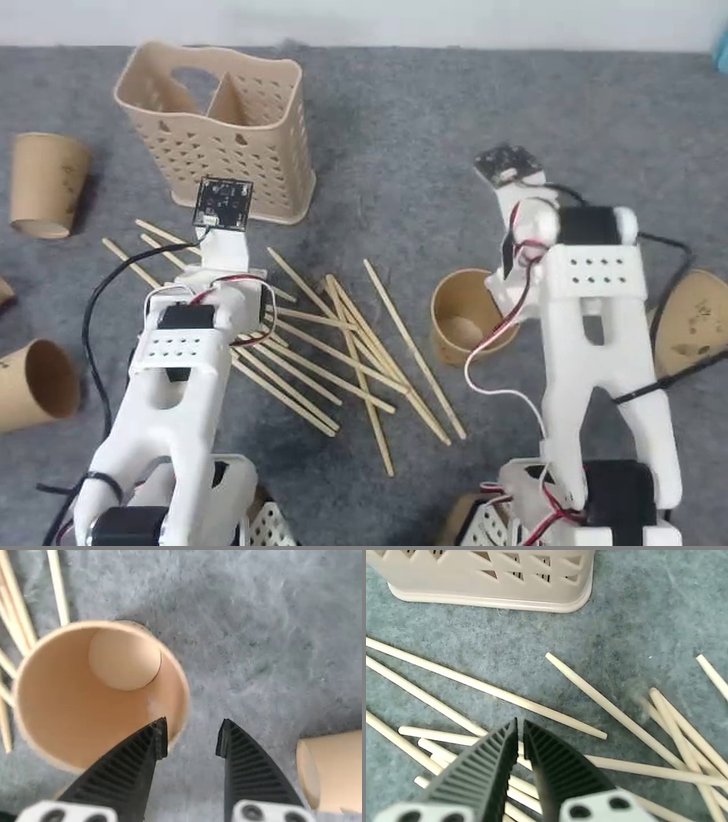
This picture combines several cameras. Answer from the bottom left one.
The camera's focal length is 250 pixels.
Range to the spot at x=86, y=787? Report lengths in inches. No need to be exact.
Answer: I'd estimate 3 in.
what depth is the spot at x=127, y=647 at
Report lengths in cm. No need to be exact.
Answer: Approximately 19 cm.
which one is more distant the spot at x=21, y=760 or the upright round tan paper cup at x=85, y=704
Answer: I'd go with the spot at x=21, y=760.
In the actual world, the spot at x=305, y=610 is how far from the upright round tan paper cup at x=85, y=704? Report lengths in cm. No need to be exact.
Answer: About 17 cm.
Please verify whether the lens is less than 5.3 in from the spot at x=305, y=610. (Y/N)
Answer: N
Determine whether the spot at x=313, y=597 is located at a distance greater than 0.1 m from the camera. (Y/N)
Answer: Y
